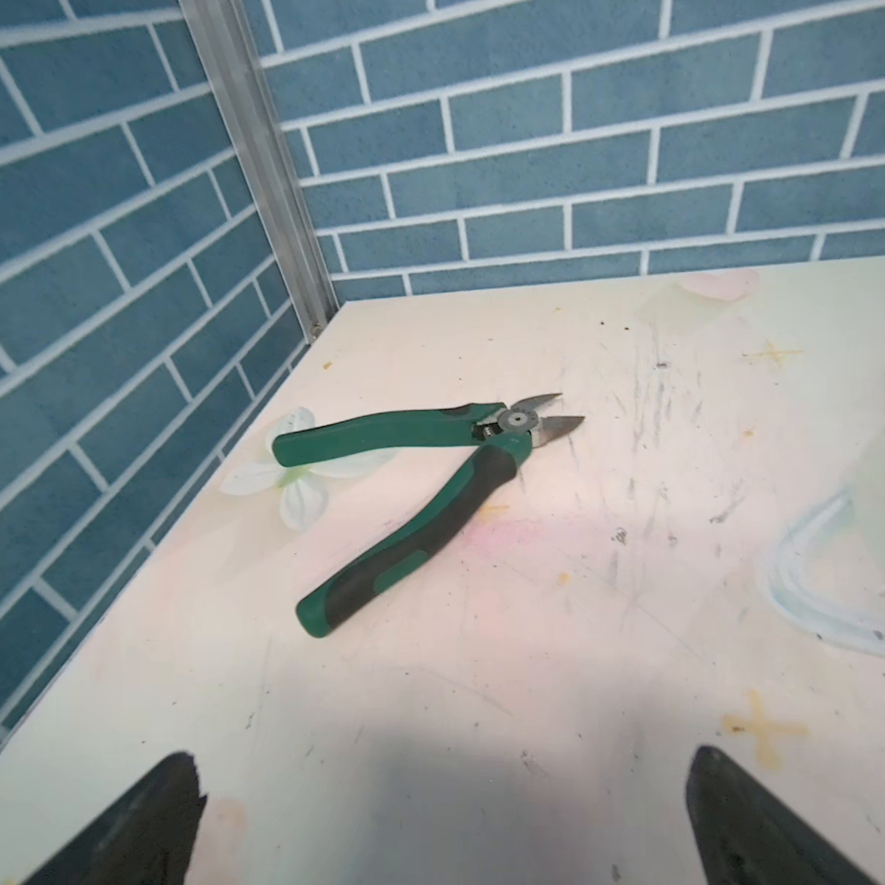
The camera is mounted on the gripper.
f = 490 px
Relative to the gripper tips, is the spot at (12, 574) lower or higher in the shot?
Higher.
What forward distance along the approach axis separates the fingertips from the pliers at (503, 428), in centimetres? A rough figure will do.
19 cm.
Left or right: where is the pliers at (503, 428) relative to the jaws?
Right.
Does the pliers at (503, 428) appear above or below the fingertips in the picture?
Above.
